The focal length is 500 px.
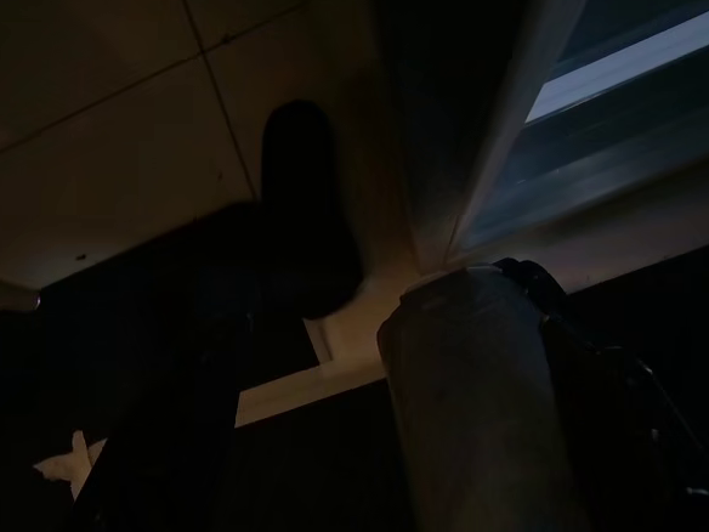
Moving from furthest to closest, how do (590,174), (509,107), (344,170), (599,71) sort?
(344,170)
(590,174)
(599,71)
(509,107)

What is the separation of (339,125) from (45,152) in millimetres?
316

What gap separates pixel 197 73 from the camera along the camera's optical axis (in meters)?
0.505

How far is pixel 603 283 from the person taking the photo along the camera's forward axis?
1.357 feet

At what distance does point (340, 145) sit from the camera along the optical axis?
18.83 inches

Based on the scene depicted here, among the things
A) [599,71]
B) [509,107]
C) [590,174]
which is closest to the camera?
[509,107]

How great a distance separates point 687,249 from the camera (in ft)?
1.330

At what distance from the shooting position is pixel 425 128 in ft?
0.358

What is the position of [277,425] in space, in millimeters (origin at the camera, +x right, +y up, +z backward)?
(-69, -143, -443)

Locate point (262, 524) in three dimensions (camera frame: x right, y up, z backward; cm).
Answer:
(-8.0, -22.7, -43.1)

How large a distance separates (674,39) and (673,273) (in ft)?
0.967

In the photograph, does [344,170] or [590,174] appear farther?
[344,170]

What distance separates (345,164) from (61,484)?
0.414 metres

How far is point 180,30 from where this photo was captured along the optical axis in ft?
1.675

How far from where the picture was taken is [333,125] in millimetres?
481

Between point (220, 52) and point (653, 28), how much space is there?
429 millimetres

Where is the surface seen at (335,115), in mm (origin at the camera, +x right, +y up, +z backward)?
(-18, 146, -482)

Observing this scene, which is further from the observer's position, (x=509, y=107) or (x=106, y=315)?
(x=106, y=315)

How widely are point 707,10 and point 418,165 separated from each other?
128 millimetres

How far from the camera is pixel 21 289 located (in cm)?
49.1

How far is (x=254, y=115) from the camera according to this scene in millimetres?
494

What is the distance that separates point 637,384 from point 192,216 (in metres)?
0.468
